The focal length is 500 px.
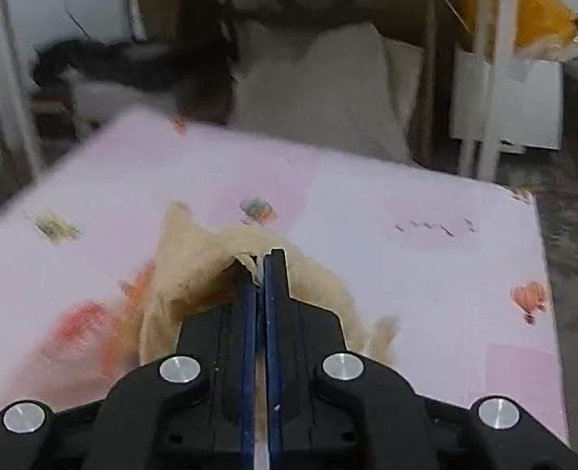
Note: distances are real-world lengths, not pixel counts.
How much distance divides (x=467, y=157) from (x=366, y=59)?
411 millimetres

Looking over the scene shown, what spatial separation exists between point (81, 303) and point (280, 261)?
0.368m

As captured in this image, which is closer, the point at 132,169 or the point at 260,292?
the point at 260,292

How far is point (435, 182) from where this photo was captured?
0.588m

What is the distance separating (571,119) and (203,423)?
5.905 feet

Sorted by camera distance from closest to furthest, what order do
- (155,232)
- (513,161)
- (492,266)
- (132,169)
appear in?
(492,266)
(155,232)
(132,169)
(513,161)

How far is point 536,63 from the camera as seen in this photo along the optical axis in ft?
4.747

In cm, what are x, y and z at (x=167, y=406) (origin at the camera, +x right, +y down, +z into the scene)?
(-1.9, 2.7, 7.5)

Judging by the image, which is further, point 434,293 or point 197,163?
point 197,163

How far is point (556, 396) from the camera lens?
334 millimetres

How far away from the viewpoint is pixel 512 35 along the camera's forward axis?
0.693 meters

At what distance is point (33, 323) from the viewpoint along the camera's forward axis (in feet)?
1.330

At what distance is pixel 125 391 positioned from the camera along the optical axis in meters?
0.075

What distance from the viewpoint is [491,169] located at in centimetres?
83.4

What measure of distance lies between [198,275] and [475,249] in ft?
1.370

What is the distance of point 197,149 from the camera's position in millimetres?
679

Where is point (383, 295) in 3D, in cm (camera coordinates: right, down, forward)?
(8.3, 5.4, 43.8)

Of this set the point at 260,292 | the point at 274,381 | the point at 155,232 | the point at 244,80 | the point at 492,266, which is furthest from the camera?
the point at 244,80

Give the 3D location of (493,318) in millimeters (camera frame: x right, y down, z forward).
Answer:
(175, 77, 405)

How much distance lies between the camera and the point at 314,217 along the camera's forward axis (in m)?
0.540

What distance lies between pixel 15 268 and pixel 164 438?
471 mm

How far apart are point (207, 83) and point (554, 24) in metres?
1.194

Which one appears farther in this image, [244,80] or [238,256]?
[244,80]
